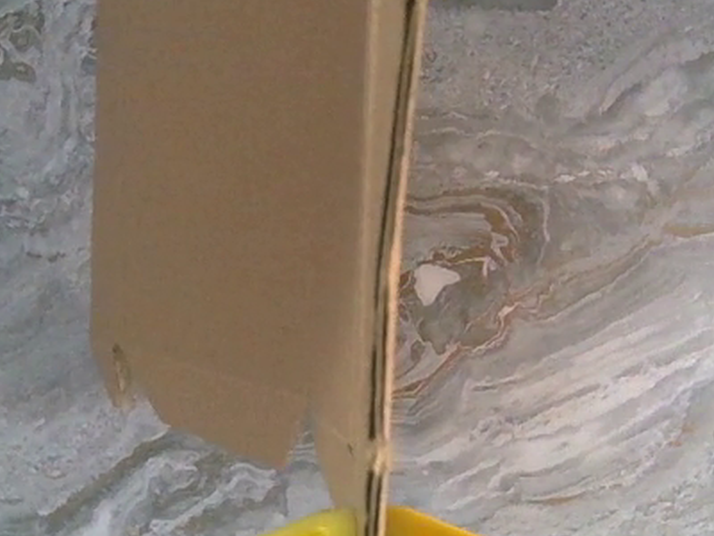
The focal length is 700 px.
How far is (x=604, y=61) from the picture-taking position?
325 mm

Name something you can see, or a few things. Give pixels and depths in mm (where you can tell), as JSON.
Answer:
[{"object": "desk", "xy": [664, 302], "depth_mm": 307}, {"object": "paper box", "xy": [240, 159]}]

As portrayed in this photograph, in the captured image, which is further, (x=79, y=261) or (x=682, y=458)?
(x=79, y=261)

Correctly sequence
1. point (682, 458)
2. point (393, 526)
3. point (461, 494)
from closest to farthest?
point (393, 526), point (682, 458), point (461, 494)

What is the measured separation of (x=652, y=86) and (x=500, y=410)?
16.2cm

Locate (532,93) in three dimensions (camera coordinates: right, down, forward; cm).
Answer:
(8.3, -8.2, 33.2)

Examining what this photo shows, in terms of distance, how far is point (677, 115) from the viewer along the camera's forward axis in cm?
31.4

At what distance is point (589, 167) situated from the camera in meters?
0.321

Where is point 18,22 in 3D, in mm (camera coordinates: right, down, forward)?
(-203, -147, 419)

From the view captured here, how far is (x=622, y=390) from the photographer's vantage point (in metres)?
0.307

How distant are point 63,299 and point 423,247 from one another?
205 millimetres

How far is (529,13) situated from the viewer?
0.337 meters

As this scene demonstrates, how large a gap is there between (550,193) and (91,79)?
10.32 inches

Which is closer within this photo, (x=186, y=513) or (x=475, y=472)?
(x=475, y=472)

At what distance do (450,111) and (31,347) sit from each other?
0.264 meters

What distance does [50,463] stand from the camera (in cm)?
38.1

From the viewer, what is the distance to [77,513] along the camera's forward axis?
374 mm

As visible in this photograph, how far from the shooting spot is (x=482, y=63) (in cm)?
34.0
